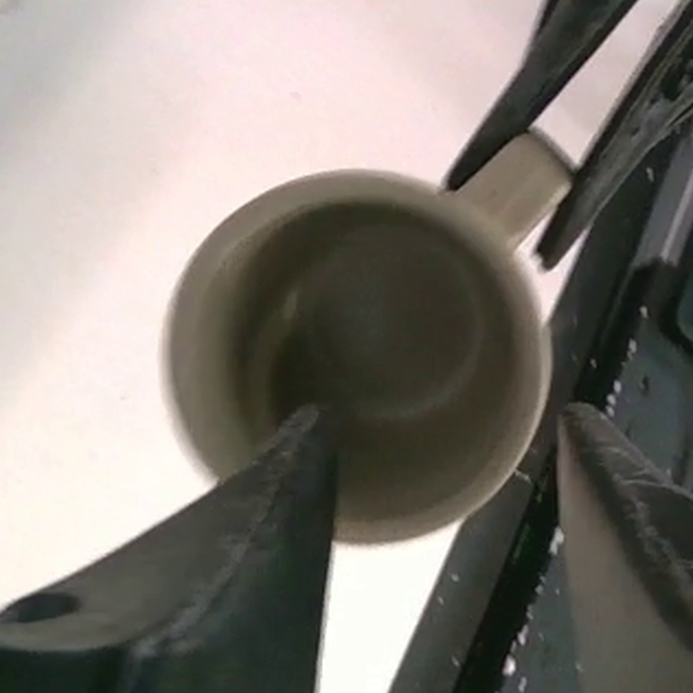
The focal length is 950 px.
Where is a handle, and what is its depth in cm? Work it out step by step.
Position in the image: (514, 189)
Opposite edges: (492, 158), (547, 214)
Apparent size = sqrt((547 - 492)^2 + (214 - 158)^2) = 78 px
Actual size: about 1.4 cm
Depth = focal length * actual size / apparent size = 950 * 1.4 / 78 = 17.1 cm
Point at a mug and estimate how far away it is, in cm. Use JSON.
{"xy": [354, 308], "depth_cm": 18.3}
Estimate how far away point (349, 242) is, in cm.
17.8
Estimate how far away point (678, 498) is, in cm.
10.1
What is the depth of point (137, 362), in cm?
30.8
